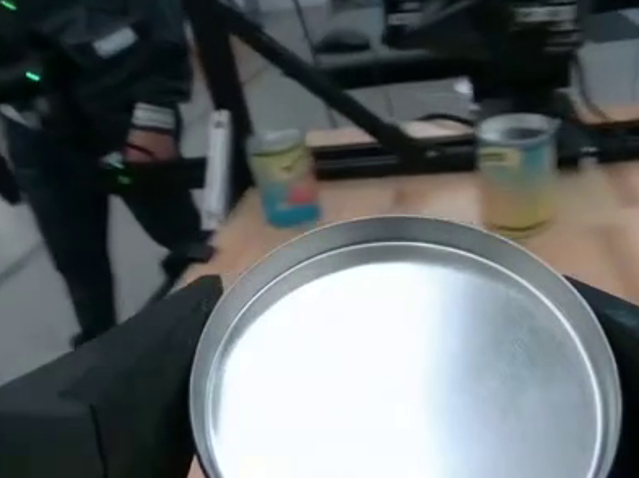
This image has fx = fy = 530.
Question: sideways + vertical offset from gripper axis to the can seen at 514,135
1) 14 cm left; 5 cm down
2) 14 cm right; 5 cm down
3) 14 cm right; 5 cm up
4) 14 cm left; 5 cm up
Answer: 2

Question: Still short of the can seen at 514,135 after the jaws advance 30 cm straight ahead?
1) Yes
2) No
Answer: 1

